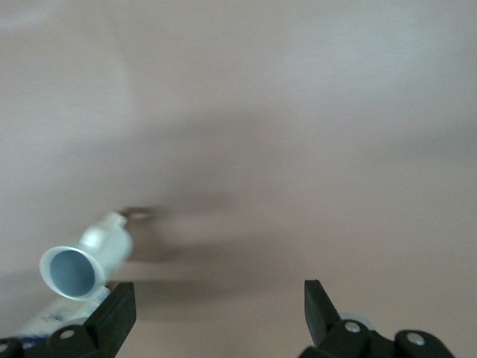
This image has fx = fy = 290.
1. Please report the left/right offset of the cup at pixel [78, 265] from the gripper. (Unit: cm)
That's 22 centimeters left.
2. Suppose you drive the end effector forward by 30 centimeters. Would you still come up short of the cup at pixel [78, 265]?
Nope.
